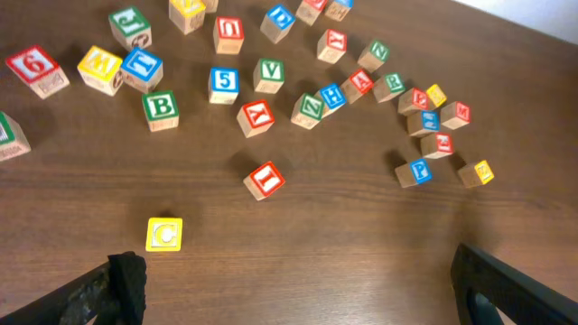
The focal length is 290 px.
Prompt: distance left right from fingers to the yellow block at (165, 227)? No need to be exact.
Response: Left 11 centimeters

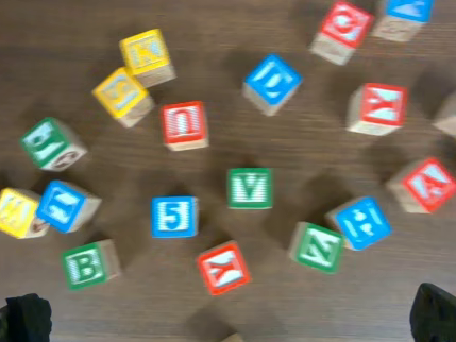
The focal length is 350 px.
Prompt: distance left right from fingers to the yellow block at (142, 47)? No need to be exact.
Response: Left 6 centimeters

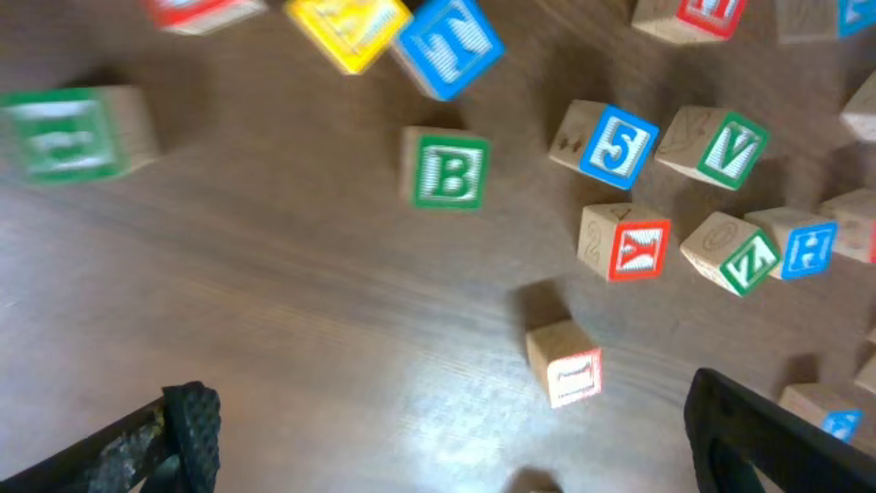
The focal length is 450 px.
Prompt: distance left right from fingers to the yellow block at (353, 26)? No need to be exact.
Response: Left 3 centimeters

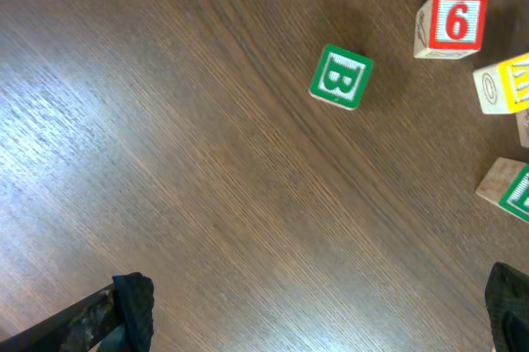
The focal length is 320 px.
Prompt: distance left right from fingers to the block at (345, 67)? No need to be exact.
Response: Right 2 centimeters

